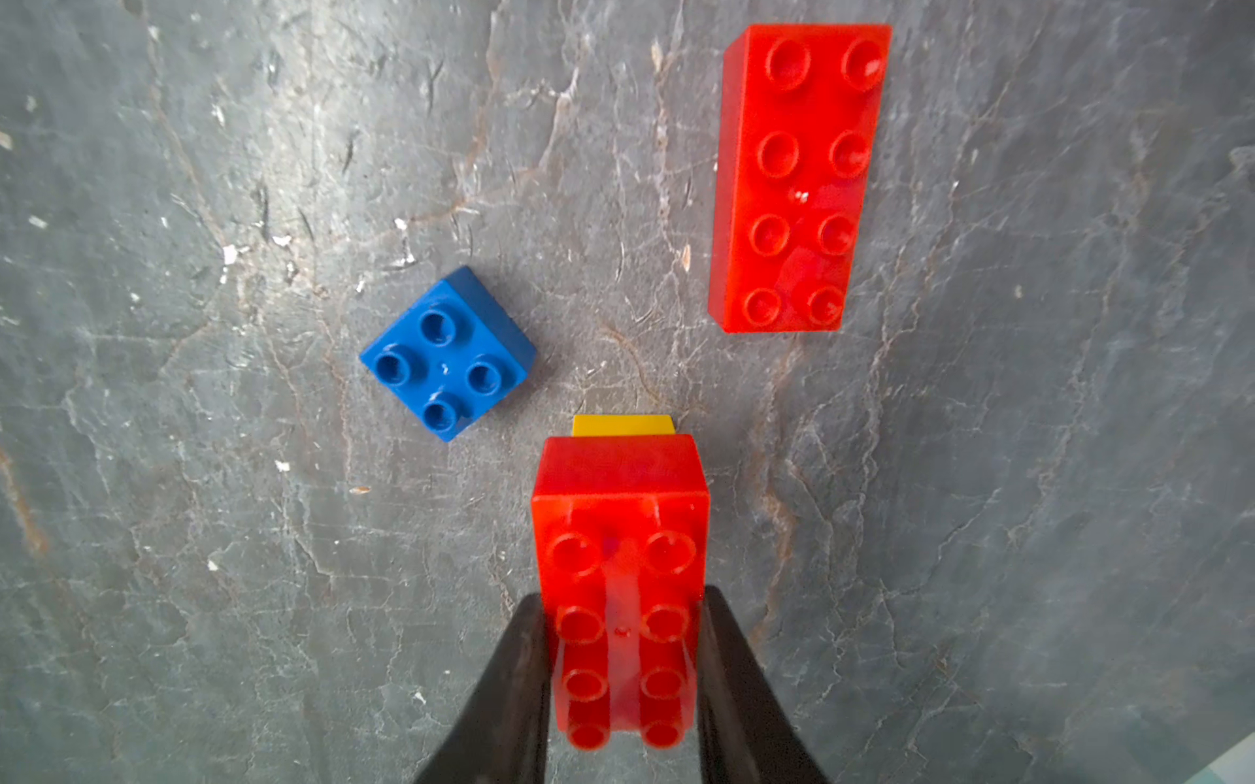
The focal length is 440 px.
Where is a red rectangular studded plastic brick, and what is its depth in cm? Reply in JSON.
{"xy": [621, 499], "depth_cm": 8.0}
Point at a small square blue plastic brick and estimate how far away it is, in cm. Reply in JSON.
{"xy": [455, 355], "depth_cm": 11.5}
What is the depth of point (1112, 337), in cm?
14.3
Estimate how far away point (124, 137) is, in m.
0.111
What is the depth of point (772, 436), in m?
0.150
